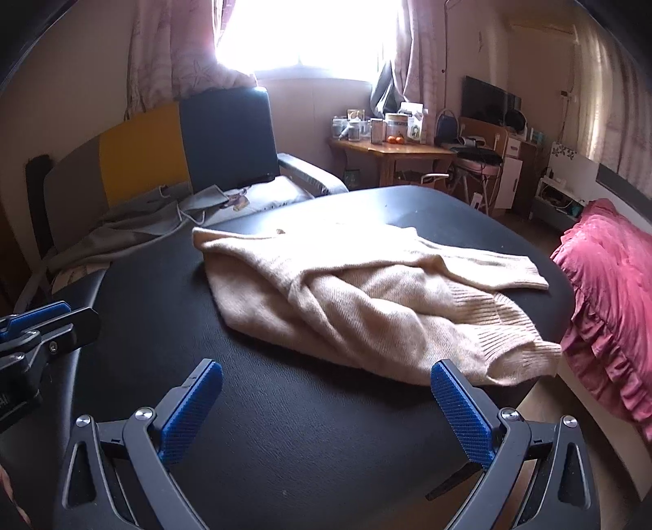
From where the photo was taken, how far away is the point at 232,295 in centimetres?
29.3

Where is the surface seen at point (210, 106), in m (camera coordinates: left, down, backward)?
(0.442, -0.668, -0.723)

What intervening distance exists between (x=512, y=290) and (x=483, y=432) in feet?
1.039

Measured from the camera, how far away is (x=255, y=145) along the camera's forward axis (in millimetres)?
849

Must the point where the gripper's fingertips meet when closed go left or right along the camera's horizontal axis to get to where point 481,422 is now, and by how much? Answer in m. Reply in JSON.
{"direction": "right", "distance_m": 0.053}

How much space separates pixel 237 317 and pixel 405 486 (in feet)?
0.773

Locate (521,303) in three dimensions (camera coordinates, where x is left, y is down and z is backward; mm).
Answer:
(-270, 31, -271)

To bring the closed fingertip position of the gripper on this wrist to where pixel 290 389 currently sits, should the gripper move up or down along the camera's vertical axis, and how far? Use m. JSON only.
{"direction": "down", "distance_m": 0.063}

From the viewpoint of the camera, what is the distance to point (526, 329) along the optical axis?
0.221 meters

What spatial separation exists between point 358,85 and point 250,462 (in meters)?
1.555

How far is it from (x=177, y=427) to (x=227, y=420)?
0.147 m

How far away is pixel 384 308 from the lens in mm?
222

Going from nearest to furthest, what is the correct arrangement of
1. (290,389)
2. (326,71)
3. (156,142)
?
(290,389), (156,142), (326,71)

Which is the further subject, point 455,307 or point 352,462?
point 455,307

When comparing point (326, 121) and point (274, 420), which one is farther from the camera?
point (326, 121)

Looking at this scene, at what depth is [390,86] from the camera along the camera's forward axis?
1.059 meters

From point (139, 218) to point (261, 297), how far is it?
73.8 centimetres

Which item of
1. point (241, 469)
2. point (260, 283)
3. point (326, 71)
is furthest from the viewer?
point (326, 71)

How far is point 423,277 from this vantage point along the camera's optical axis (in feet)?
0.872

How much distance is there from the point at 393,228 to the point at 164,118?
93.5cm

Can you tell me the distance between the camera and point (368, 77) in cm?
107.1

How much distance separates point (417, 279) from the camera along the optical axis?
0.257 meters

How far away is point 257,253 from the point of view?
0.293 m

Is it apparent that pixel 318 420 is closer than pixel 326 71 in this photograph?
Yes

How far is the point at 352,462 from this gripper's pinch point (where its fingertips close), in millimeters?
110

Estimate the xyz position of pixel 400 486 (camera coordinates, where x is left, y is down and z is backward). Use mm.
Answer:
(-57, 157, -139)

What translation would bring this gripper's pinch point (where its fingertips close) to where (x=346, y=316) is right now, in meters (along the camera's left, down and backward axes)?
(-0.018, -0.005, -0.091)
